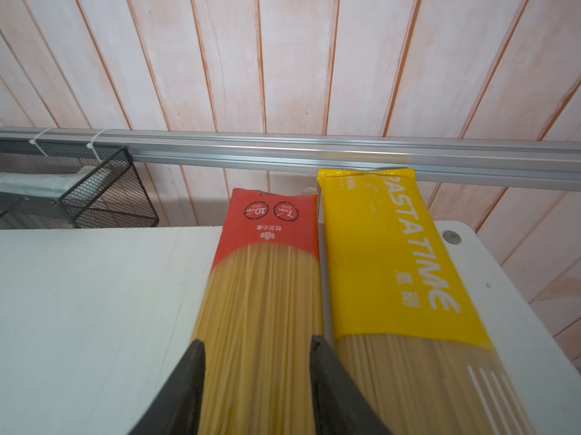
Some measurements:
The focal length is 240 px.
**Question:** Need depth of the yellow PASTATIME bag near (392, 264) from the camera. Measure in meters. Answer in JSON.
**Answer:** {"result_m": 0.171}

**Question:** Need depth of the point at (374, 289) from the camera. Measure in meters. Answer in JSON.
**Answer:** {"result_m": 0.160}

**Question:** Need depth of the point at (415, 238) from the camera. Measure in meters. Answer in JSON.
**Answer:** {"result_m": 0.188}

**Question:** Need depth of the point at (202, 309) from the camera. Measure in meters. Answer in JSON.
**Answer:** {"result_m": 0.152}

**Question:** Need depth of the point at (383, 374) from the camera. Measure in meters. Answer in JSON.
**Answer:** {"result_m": 0.129}

